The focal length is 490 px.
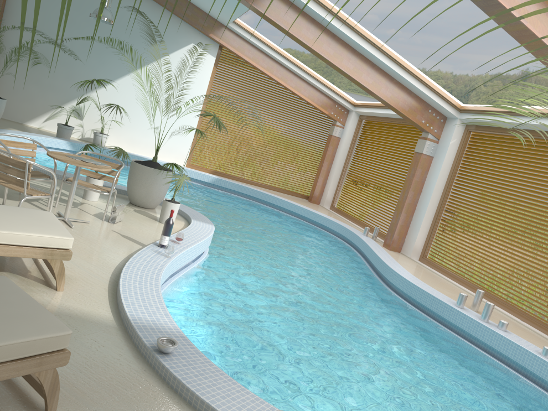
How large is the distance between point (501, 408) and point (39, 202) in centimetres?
561

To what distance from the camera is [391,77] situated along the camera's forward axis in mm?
9840

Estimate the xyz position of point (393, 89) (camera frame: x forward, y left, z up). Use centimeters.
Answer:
(991, -242, 233)

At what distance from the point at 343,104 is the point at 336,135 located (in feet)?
3.16

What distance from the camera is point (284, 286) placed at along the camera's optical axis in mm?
6561

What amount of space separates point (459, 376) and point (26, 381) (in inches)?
171

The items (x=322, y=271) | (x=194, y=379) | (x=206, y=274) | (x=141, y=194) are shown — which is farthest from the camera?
(x=322, y=271)

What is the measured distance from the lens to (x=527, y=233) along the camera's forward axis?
27.4 ft

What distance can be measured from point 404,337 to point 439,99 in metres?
5.61

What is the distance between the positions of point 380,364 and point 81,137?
440 inches

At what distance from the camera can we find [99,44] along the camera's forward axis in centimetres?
1308

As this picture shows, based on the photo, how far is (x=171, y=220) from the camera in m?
5.39

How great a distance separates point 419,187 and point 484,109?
7.00 ft

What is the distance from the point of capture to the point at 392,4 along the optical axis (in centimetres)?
1948

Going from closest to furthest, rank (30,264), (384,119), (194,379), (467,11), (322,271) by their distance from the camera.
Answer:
1. (194,379)
2. (30,264)
3. (322,271)
4. (384,119)
5. (467,11)

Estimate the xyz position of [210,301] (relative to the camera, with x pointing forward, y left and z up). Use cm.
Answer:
(521, 68, -102)

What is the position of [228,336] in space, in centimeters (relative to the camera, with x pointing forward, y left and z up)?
(451, 41, -120)

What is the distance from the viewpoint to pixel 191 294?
5272 mm

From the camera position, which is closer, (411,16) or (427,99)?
(427,99)

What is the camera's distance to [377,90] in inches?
387

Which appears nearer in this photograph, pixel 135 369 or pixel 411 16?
pixel 135 369

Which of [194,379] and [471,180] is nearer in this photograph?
[194,379]

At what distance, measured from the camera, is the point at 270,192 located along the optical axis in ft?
48.4
